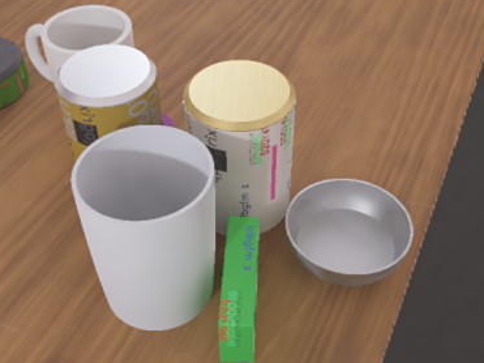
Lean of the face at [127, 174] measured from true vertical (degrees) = 1
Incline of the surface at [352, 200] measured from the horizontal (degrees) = 64
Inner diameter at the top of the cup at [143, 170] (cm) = 7.7
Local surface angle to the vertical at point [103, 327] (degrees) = 90
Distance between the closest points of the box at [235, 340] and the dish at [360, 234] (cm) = 1.9
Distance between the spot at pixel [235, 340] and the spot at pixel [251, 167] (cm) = 11.0
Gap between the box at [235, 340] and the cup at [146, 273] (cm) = 0.7
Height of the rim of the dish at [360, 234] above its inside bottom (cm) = 2.3
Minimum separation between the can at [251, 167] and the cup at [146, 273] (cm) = 1.5
